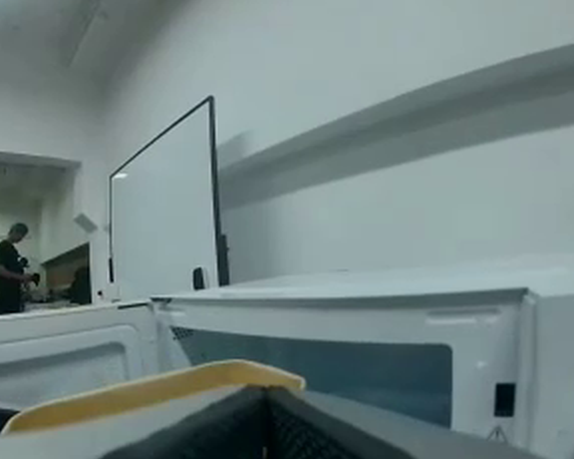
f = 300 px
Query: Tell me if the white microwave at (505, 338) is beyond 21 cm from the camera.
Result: Nope.
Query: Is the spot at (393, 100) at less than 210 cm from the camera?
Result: Yep.
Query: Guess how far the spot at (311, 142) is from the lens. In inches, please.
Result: Estimated at 45.2 in.
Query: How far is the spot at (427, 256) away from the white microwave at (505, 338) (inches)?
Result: approx 33.0 in
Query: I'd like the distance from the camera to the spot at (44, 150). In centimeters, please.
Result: The depth is 216.4 cm.
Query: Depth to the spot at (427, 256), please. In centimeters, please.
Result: About 92.6 cm from the camera.
